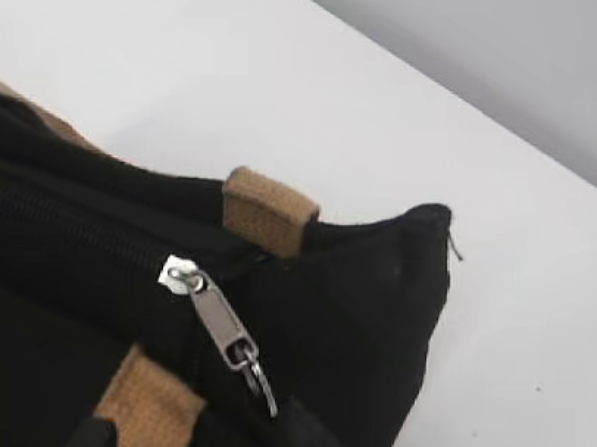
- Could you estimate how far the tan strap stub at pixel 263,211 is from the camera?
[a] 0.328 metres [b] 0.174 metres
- [b] 0.174 metres
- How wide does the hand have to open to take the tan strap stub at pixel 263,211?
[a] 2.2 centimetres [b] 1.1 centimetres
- [a] 2.2 centimetres
